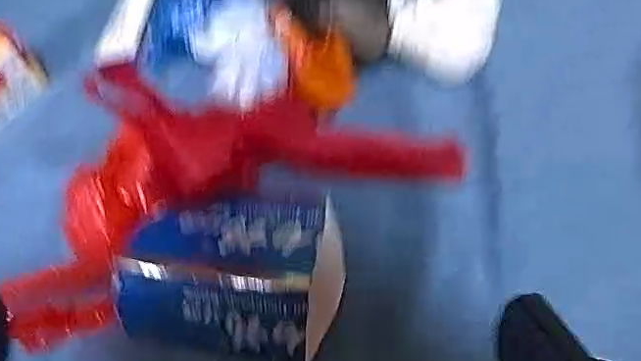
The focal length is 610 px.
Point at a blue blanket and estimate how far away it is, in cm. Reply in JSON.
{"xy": [632, 122], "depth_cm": 27.5}
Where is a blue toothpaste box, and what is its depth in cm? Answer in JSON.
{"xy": [186, 273], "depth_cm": 25.9}
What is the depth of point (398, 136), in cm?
31.5
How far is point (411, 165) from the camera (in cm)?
29.6
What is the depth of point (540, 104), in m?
0.302
